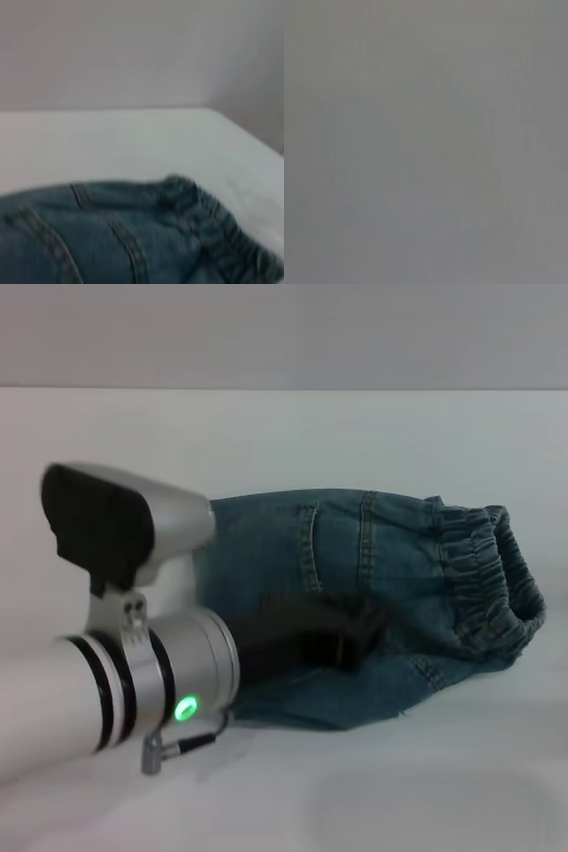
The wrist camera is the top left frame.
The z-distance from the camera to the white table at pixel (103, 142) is 474 millimeters.
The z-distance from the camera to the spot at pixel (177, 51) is 564 millimeters.
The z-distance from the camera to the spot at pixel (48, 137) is 437 millimeters.
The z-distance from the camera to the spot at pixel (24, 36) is 397 millimeters.
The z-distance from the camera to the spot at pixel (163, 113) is 639 millimeters.
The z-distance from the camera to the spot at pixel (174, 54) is 565 millimeters.
